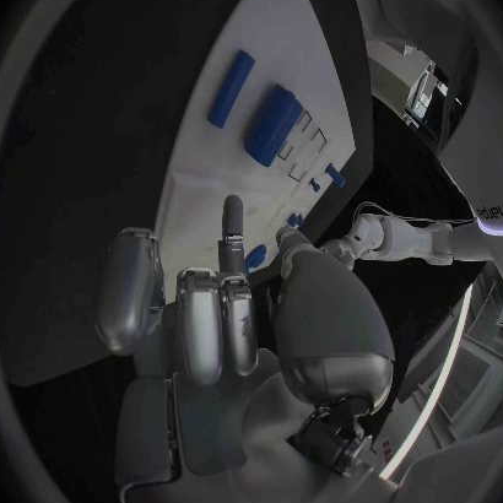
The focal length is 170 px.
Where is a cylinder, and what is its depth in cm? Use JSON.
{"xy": [274, 125], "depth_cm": 13.2}
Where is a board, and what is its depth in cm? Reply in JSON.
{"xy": [201, 171], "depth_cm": 15.2}
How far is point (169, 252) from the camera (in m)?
0.175
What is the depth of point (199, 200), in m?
0.158
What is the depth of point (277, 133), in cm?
13.6
